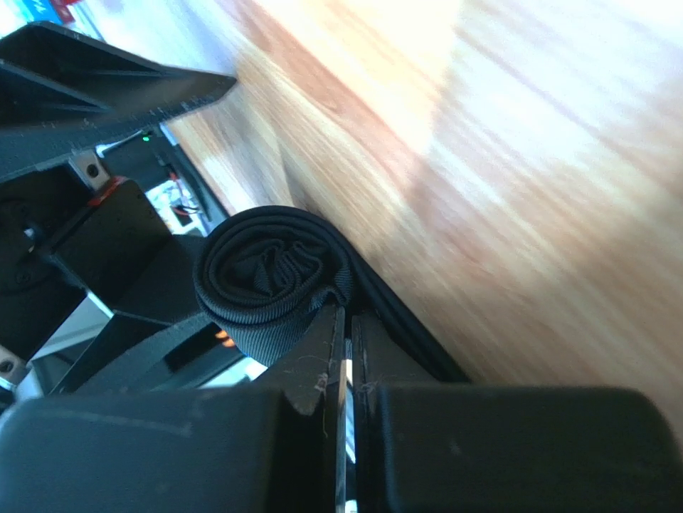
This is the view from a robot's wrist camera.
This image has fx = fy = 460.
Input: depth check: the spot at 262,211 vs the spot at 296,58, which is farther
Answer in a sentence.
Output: That would be the spot at 262,211.
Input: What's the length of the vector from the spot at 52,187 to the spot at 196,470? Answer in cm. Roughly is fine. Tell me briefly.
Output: Looks like 20 centimeters.
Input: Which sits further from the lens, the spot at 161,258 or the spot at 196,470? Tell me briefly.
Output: The spot at 161,258.
